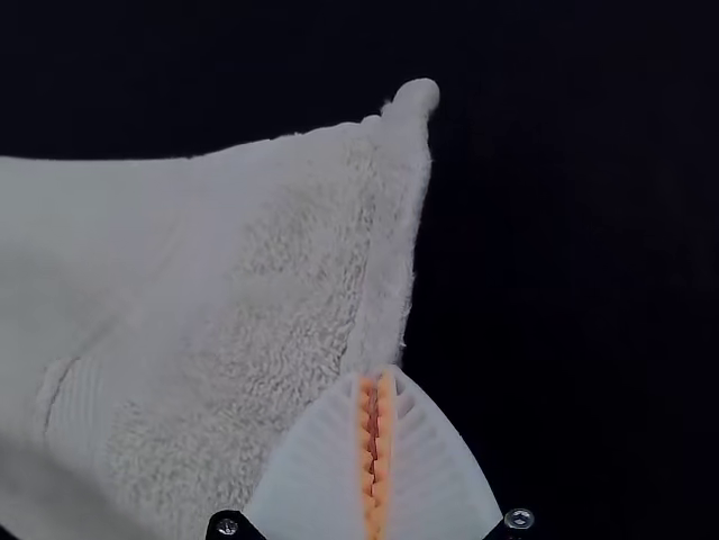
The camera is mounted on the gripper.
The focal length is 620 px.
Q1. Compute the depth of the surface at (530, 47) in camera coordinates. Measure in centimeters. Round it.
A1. About 23 cm from the camera.

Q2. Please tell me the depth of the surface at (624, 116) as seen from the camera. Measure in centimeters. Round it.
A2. Roughly 21 cm.

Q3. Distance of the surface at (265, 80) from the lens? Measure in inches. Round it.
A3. Roughly 10 in.

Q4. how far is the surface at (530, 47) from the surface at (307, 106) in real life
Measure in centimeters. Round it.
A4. About 10 cm.

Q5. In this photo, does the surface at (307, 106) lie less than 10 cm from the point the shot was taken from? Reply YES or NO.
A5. NO

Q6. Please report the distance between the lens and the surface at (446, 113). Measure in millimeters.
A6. Around 230 mm.

